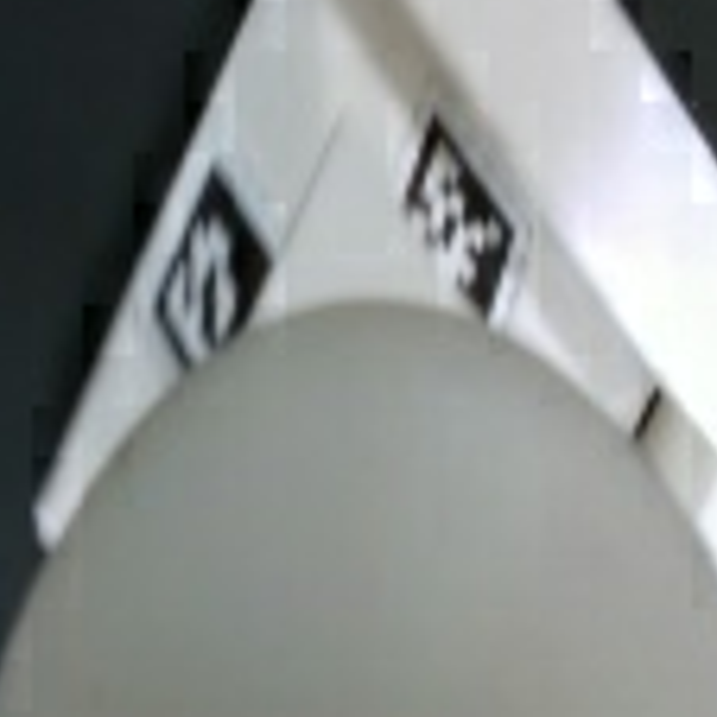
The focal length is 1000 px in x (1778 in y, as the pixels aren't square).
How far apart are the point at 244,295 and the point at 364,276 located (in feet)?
0.155

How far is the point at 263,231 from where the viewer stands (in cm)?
17.6

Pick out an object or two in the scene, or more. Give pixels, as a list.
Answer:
- bulb (371,713)

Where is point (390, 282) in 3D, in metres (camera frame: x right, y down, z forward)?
(0.004, -0.006, 0.135)

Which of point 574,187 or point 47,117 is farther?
point 47,117

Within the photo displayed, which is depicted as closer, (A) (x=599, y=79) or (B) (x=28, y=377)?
(A) (x=599, y=79)

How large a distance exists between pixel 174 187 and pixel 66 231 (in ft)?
0.080

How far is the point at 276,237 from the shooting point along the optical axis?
17.6cm

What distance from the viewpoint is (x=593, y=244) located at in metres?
0.169

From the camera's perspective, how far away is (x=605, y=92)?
0.166 m

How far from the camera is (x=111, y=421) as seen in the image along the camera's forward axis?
18.4cm

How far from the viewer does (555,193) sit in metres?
0.168

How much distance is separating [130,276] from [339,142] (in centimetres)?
7.4

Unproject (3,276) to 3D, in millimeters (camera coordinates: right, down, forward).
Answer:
(-69, -9, 190)

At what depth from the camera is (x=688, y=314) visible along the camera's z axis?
17.2 cm

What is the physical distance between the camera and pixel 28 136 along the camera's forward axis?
0.188 m
